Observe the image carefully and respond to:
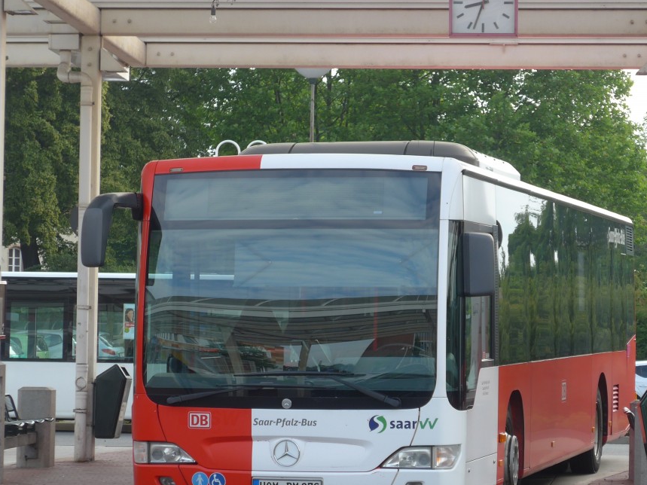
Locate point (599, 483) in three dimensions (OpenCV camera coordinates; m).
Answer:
(2.79, 2.43, 13.74)

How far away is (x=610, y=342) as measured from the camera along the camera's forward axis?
55.0 ft

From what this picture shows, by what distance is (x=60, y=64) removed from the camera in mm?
15687

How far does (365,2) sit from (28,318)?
36.7 feet

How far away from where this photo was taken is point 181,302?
1033cm

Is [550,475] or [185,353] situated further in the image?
[550,475]

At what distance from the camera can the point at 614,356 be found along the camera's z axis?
56.4ft

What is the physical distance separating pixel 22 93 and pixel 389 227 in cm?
3155

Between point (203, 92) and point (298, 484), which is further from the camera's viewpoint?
point (203, 92)

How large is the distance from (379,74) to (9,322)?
2188 centimetres

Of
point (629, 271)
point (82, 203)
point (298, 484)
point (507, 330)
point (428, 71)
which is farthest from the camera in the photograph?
point (428, 71)

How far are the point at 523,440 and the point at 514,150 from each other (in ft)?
99.7

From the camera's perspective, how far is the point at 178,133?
4535cm

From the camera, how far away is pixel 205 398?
402 inches

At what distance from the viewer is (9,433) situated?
14321 mm

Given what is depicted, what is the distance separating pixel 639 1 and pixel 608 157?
99.7 feet

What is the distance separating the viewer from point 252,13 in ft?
49.7

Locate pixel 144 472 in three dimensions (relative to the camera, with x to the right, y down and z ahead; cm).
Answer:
(-134, 173, 1034)

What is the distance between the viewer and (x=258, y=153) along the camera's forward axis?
1160 centimetres

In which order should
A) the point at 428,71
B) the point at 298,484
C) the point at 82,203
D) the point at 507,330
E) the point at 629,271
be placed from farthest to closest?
1. the point at 428,71
2. the point at 629,271
3. the point at 82,203
4. the point at 507,330
5. the point at 298,484

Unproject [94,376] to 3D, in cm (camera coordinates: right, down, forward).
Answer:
(-255, 149, 1538)

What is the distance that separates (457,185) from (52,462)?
6485 millimetres
